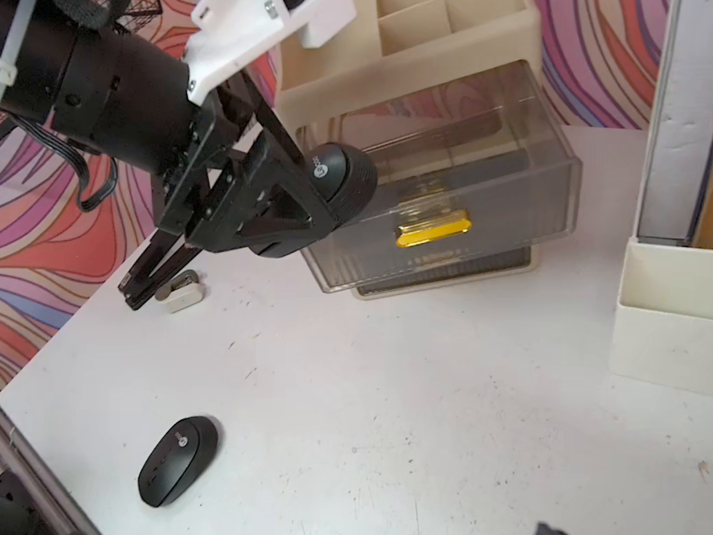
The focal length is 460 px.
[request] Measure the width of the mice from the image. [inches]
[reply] 2
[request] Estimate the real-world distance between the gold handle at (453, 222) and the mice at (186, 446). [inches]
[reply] 14
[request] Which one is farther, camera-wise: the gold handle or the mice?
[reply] mice
